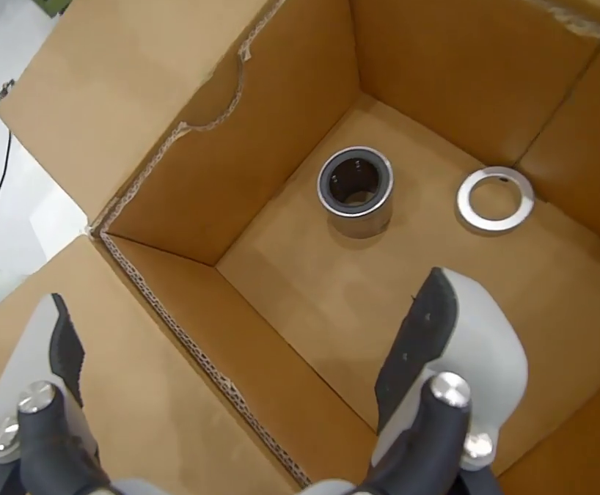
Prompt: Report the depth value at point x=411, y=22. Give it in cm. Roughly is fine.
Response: 23 centimetres.

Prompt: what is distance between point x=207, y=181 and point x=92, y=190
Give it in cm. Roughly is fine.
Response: 8 centimetres.

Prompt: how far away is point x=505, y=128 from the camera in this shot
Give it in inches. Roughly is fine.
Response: 10 inches.

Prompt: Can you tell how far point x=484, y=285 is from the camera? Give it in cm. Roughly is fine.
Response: 28 centimetres.

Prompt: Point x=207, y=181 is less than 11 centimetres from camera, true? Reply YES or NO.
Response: NO.

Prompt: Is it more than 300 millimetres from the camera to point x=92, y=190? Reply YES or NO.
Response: NO.

